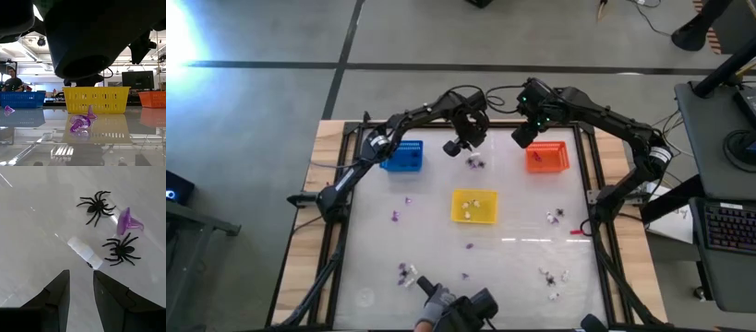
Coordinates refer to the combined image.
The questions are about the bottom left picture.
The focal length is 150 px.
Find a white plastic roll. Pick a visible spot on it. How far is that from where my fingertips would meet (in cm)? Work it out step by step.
Where the fingertips would meet: pixel (82, 276), depth ~ 11.0 cm
White plastic roll: pixel (84, 252), depth ~ 13.7 cm
Ahead = object depth - fingertip depth = 13.7 - 11.0 = 2.7 cm
Right of the fingertips ~ 0.4 cm
Down from the fingertips ~ -1.7 cm
Total distance = sqrt(ahead**2 + right**2 + down**2) = sqrt(2.7**2 + 0.4**2 + (-1.7)**2) = 3.2 cm
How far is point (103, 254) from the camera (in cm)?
13.5
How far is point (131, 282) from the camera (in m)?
0.13
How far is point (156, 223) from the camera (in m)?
0.13
